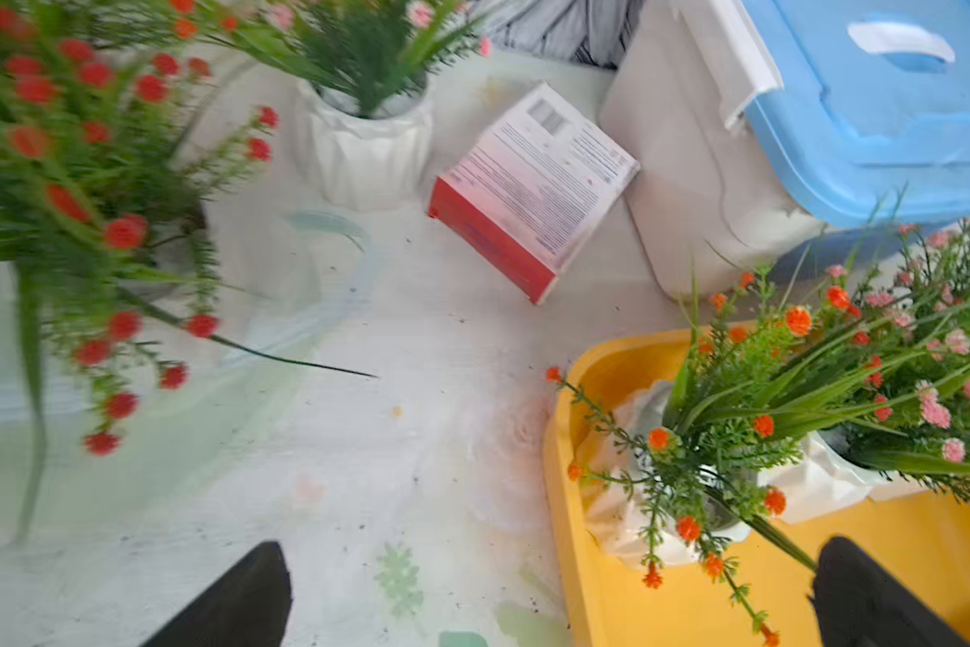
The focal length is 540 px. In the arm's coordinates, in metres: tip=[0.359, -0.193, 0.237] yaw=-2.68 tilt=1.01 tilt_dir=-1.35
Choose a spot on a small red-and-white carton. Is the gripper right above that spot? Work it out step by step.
Small red-and-white carton: at (531, 191)
Spot straight below the gripper: (411, 579)
Error right in the image ≈ 0.049 m
Error up in the image ≈ 0.225 m
Image right, in the arm's axes = (cos(yaw), sin(yaw)) = (cos(-2.68), sin(-2.68)) = (-0.895, -0.445)
Image up, in the arm's axes = (-sin(yaw), cos(yaw)) = (0.445, -0.895)
Move = error right × image right + error up × image up = 0.049 × (-0.895, -0.445) + 0.225 × (0.445, -0.895) = (0.056, -0.223) m
Goal = tip + move = (0.359, -0.193) + (0.056, -0.223) = (0.415, -0.416) m
Distance to move = √(0.056² + (-0.223)²) = 0.230 m
Lined up (within 0.02 m)? 0.230 ≥ 0.02, so no
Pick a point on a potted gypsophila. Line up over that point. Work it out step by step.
Potted gypsophila: at (913, 380)
Spot straight below the gripper: (411, 579)
Error right in the image ≈ 0.215 m
Error up in the image ≈ 0.080 m
Image right, in the arm's axes = (cos(yaw), sin(yaw)) = (cos(-2.68), sin(-2.68)) = (-0.895, -0.445)
Image up, in the arm's axes = (-sin(yaw), cos(yaw)) = (0.445, -0.895)
Move = error right × image right + error up × image up = 0.215 × (-0.895, -0.445) + 0.080 × (0.445, -0.895) = (-0.157, -0.167) m
Goal = tip + move = (0.359, -0.193) + (-0.157, -0.167) = (0.202, -0.360) m
Distance to move = √((-0.157)² + (-0.167)²) = 0.229 m
Lined up to begin with (within 0.02 m)? 0.229 ≥ 0.02, so no
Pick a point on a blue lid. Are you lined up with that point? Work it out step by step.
Blue lid: at (934, 121)
Spot straight below the gripper: (411, 579)
Error right in the image ≈ 0.277 m
Error up in the image ≈ 0.238 m
Image right, in the arm's axes = (cos(yaw), sin(yaw)) = (cos(-2.68), sin(-2.68)) = (-0.895, -0.445)
Image up, in the arm's axes = (-sin(yaw), cos(yaw)) = (0.445, -0.895)
Move = error right × image right + error up × image up = 0.277 × (-0.895, -0.445) + 0.238 × (0.445, -0.895) = (-0.142, -0.336) m
Goal = tip + move = (0.359, -0.193) + (-0.142, -0.336) = (0.217, -0.529) m
Distance to move = √((-0.142)² + (-0.336)²) = 0.365 m
Lined up (within 0.02 m)? 0.365 ≥ 0.02, so no
